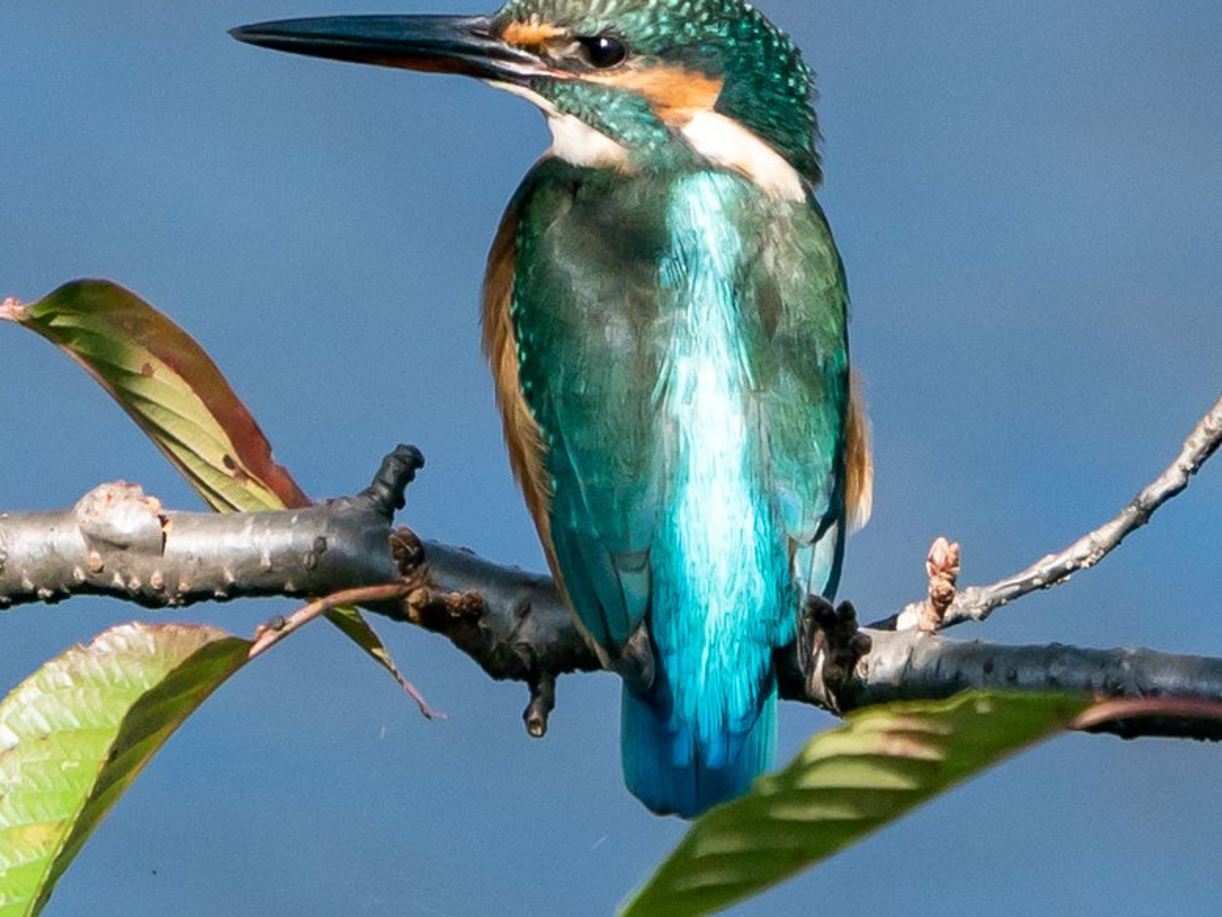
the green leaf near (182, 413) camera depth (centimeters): 39.8
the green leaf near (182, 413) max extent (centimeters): 7.9
